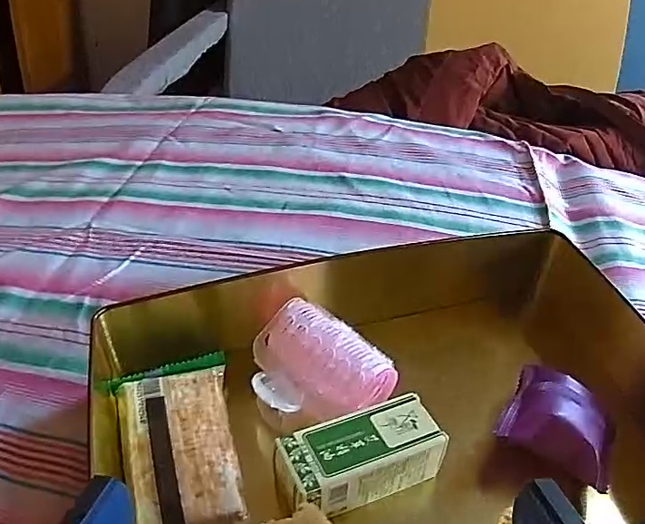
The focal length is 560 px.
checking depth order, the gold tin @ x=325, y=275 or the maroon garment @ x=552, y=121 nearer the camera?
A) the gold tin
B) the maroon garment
A)

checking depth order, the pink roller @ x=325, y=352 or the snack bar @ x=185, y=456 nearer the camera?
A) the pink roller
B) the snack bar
B)

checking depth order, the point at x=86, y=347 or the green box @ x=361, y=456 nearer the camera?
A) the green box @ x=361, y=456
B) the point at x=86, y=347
A)

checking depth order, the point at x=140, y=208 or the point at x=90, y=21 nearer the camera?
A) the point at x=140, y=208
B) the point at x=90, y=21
A)

